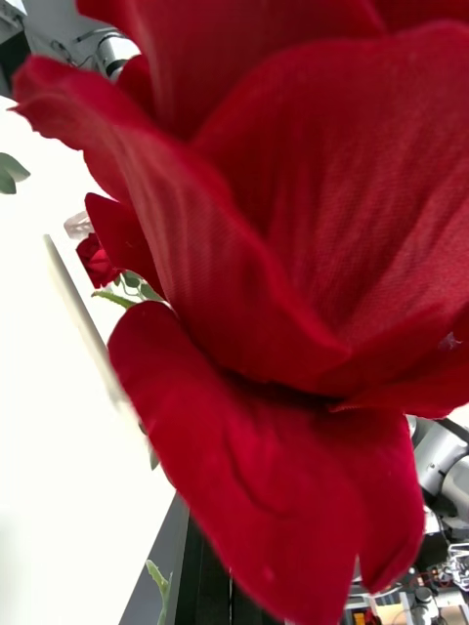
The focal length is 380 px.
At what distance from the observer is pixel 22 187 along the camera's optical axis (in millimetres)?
566

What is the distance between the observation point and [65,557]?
43.9 centimetres

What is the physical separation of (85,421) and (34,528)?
0.495 feet

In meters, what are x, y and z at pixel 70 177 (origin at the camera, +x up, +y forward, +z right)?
(0.248, 0.698, -0.296)

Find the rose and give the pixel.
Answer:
(292, 244)

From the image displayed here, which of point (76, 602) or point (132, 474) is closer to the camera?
point (76, 602)

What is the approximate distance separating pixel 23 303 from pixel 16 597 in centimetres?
32.4

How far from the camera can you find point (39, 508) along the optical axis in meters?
0.43

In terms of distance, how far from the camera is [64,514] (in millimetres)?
456

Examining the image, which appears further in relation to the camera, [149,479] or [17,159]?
[149,479]

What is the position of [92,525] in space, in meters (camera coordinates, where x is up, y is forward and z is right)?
(-0.275, 0.489, -0.180)

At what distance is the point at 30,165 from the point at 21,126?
6.8 centimetres

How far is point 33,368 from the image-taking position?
0.48m

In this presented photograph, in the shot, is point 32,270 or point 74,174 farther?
point 74,174

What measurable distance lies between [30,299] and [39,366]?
3.66 inches

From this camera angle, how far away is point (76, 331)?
1.913 ft

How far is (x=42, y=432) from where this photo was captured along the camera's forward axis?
0.46 meters

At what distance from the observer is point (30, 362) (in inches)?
18.87
